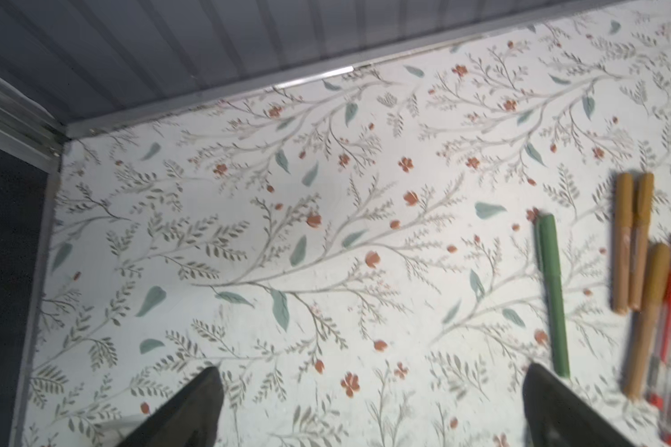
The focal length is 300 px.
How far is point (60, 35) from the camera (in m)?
0.331
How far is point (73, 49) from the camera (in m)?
0.344
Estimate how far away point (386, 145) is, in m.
0.348
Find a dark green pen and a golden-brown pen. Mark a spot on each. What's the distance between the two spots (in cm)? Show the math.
Dark green pen: pixel (545, 227), depth ≈ 29.4 cm
Golden-brown pen: pixel (647, 181), depth ≈ 30.3 cm
Difference in the image plane ≈ 11.6 cm
Depth difference = 30.3 - 29.4 = 0.9 cm
Total distance = sqrt(difference in the image plane^2 + depth difference^2) = sqrt(11.6^2 + 0.9^2) = 11.6 cm
